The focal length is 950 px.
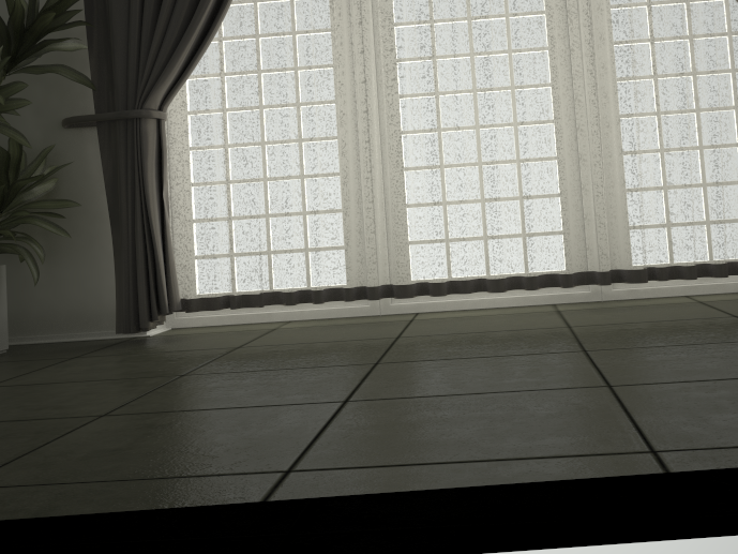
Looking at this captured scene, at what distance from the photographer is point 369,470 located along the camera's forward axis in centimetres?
163

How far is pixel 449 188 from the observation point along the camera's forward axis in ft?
13.2

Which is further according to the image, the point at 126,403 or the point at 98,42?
the point at 98,42

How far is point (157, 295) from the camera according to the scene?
3.98m

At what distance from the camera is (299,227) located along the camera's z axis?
13.5ft

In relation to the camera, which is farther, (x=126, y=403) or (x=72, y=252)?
(x=72, y=252)

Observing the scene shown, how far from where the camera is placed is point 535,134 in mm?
3963

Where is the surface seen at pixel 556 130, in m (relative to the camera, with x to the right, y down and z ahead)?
(0.78, -0.61, 3.87)

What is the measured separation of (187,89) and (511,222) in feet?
4.95

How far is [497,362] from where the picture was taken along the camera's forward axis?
2694mm

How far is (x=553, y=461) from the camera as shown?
1590mm

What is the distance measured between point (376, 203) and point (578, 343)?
1334 mm

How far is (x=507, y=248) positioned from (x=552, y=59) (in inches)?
32.2

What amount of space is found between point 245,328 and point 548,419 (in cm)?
252

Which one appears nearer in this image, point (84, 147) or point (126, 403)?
point (126, 403)

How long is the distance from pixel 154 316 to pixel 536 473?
2605 millimetres

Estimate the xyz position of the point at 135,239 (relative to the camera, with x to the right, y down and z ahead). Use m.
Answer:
(-0.95, -0.16, 3.96)

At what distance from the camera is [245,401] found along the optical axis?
240cm

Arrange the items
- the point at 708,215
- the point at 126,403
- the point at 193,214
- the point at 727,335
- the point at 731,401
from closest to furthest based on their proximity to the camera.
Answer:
the point at 731,401 < the point at 126,403 < the point at 727,335 < the point at 708,215 < the point at 193,214

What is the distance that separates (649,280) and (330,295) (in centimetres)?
136

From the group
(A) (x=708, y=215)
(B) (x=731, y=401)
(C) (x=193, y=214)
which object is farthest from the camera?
(C) (x=193, y=214)

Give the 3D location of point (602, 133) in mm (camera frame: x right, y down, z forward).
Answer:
(991, -603, 3926)

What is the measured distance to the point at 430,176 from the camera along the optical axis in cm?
395
